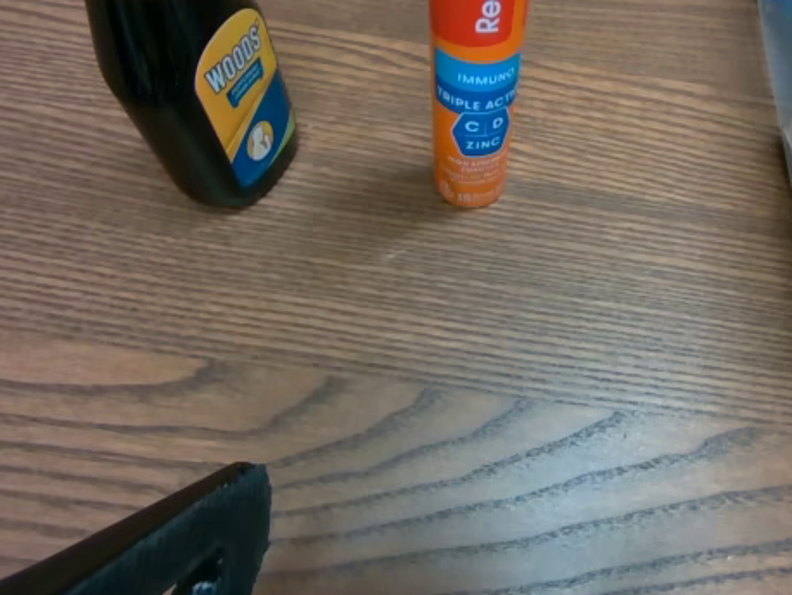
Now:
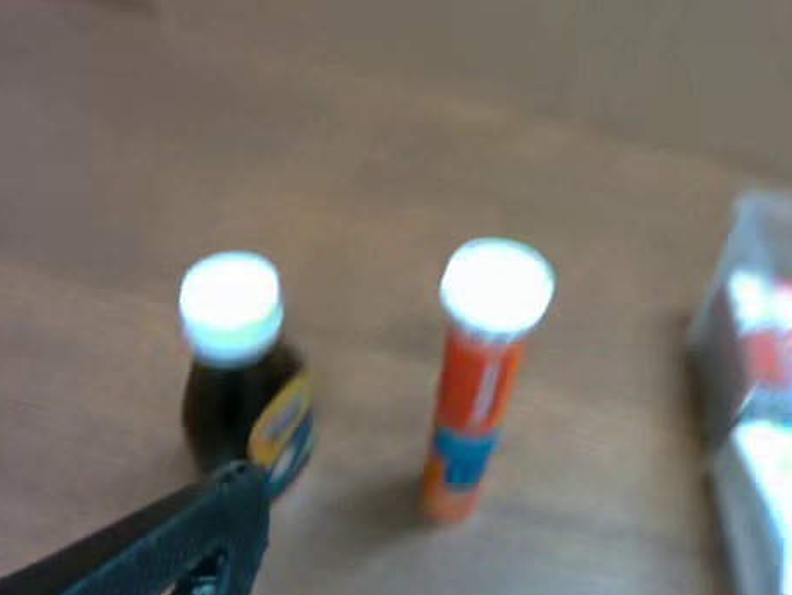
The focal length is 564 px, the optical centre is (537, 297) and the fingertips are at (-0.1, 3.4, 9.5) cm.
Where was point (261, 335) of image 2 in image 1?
out of view
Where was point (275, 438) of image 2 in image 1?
[235, 99]
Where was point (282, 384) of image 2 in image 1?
[223, 13]
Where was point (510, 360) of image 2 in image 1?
out of view
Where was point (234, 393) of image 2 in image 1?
[152, 7]
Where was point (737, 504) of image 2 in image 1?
out of view
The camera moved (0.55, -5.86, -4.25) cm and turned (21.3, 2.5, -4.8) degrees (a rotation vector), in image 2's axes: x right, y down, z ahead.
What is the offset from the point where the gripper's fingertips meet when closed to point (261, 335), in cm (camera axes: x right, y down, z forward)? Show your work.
In image 1: out of view, so can't triangulate
Estimated depth ~ 18.9 cm
Right of the camera = (x - centre x) * depth / focal length = (261 - 537) * 18.9 / 564 = -9.2 cm
Down from the camera = (y - centre y) * depth / focal length = (335 - 297) * 18.9 / 564 = 1.3 cm
Offset = (right, down, depth) - fingertips = (-9.2, 1.3, 18.9) - (-0.1, 3.4, 9.5) = (-9.1, -2.1, 9.4) cm
Between the fingers? no
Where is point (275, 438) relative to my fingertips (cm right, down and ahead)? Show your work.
In image 1: (235, 99)
Lens distortion: small
Corrected for the turn = (235, 99) rotated by (-21.3, -2.5, 4.8) degrees = (232, 290)
Shift in y = 290 - 438 = -148 px
Pixels from centre = 290 - 297 = -7 px
Depth = (focal length * move down - pixels from centre * move ahead) / shift = (564 * (-5.86) - (-7) * (-4.25)) / (-148) = (-3305.04 - 29.75) / (-148) = -3334.79 / (-148) = 22.5 cm
Right of the camera = (x - centre x) * depth / focal length = (275 - 537) * 22.5 / 564 = -10.5 cm
Down from the camera = (y - centre y) * depth / focal length = (438 - 297) * 22.5 / 564 = 5.6 cm
Offset = (right, down, depth) - fingertips = (-10.5, 5.6, 22.5) - (-0.1, 3.4, 9.5) = (-10.4, 2.2, 13.0) cm
Between the fingers? no
